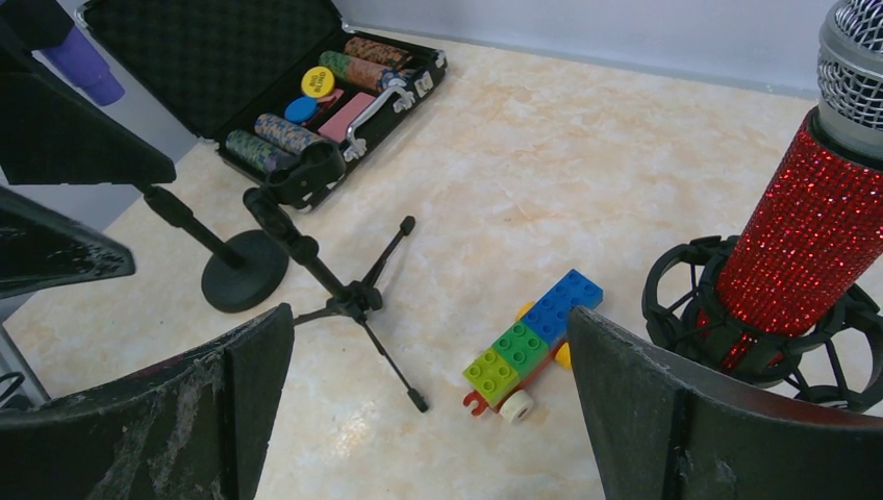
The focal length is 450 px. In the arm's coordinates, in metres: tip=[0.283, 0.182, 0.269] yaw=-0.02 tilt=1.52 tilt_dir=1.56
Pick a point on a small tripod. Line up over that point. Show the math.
Small tripod: at (357, 299)
Spot straight below the gripper: (518, 473)
Gap right in the image ≈ -0.132 m
Gap up in the image ≈ 0.151 m
Image right, in the arm's axes = (cos(yaw), sin(yaw)) = (cos(-0.02), sin(-0.02)) = (1.000, -0.020)
Image up, in the arm's axes = (-sin(yaw), cos(yaw)) = (0.020, 1.000)
Move = gap right · image right + gap up · image up = -0.132 · (1.000, -0.020) + 0.151 · (0.020, 1.000) = (-0.129, 0.154) m
Goal = tip + move = (0.283, 0.182) + (-0.129, 0.154) = (0.154, 0.336) m
Length of the move = √((-0.129)² + 0.154²) = 0.201 m
Already lined up (within 0.02 m)? 0.201 ≥ 0.02, so no
